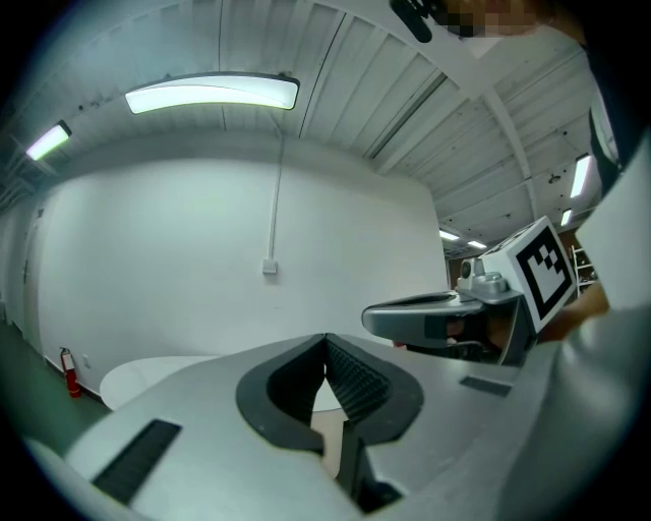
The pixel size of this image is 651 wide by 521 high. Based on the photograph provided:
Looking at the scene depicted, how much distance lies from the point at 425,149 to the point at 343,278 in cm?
164.0

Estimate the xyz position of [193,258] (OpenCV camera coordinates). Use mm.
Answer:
(-833, 1, 801)

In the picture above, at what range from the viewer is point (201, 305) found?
2.534ft

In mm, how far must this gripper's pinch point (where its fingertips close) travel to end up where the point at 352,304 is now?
1047

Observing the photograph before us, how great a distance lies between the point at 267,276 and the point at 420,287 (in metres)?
1.407

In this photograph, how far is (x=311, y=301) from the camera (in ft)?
3.297

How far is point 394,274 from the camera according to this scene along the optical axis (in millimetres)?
1286

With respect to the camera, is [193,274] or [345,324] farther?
[345,324]

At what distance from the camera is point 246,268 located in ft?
2.978

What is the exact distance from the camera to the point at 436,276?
1.511 metres

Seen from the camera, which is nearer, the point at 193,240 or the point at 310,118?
the point at 193,240

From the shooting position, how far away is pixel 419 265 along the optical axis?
143.1 centimetres

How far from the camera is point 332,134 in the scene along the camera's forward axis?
4.029 feet

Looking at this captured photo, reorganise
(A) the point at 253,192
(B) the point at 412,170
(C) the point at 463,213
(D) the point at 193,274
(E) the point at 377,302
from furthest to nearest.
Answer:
1. (C) the point at 463,213
2. (B) the point at 412,170
3. (E) the point at 377,302
4. (A) the point at 253,192
5. (D) the point at 193,274

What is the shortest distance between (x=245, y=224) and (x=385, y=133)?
1501mm

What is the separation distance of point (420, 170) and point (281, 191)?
5.641 ft

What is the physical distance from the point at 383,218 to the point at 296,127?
1.177 meters

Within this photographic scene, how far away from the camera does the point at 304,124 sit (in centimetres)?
110.7

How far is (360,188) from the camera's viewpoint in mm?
1348

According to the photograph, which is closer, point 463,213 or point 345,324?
point 345,324

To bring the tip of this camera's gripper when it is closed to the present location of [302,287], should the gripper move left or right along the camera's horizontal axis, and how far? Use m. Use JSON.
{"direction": "left", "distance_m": 0.157}

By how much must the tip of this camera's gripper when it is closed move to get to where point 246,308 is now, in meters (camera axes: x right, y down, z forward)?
(-0.491, 0.255, 0.752)

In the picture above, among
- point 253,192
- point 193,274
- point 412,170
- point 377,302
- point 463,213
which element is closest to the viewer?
point 193,274

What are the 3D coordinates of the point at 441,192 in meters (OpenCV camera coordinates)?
(1.817, -1.029, 1.943)

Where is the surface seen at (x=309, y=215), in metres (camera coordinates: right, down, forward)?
(-0.115, -0.327, 1.118)

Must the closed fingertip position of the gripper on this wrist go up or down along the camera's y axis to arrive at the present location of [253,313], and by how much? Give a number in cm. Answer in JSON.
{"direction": "down", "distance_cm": 28.8}

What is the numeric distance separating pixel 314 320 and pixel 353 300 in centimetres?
32.0
